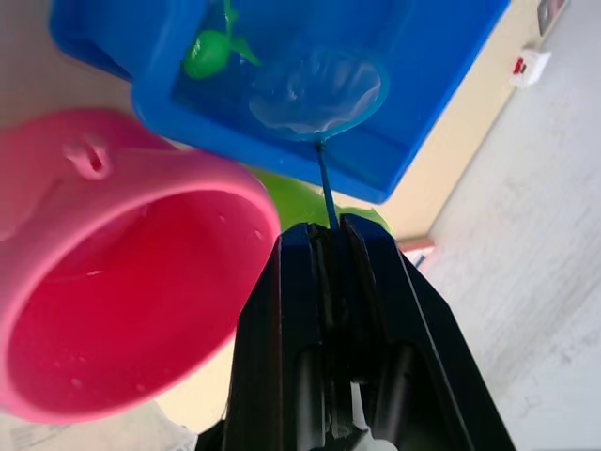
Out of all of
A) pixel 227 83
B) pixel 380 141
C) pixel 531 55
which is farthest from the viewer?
pixel 531 55

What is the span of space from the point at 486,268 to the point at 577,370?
0.19 m

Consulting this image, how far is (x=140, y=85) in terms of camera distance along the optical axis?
0.10 meters

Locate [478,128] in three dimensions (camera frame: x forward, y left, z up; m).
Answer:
(0.551, -0.268, 0.143)

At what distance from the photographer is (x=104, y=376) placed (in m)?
0.14

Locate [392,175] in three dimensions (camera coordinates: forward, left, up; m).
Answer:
(0.244, -0.061, 0.032)

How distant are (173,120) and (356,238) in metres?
0.07

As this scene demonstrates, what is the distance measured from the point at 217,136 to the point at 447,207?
23.31 inches

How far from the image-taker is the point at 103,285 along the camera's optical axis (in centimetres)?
17.6

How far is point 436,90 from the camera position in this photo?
0.24 meters

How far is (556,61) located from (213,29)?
0.55m

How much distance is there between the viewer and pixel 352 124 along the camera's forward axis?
0.16 metres

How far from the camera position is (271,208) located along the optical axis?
0.15 metres

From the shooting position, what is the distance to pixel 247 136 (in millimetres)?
139

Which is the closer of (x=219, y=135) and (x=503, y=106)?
(x=219, y=135)

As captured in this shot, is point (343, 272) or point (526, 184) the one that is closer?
point (343, 272)

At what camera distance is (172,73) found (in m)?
0.10

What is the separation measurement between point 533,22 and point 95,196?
58.9 cm

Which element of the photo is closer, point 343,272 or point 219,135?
point 343,272

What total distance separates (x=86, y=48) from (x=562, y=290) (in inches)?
25.69

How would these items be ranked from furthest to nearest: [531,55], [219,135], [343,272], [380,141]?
[531,55] → [380,141] → [219,135] → [343,272]

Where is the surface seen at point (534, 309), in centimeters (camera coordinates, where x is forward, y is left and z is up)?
(57.9, -37.3, -13.8)

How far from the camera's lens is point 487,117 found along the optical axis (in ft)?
1.81
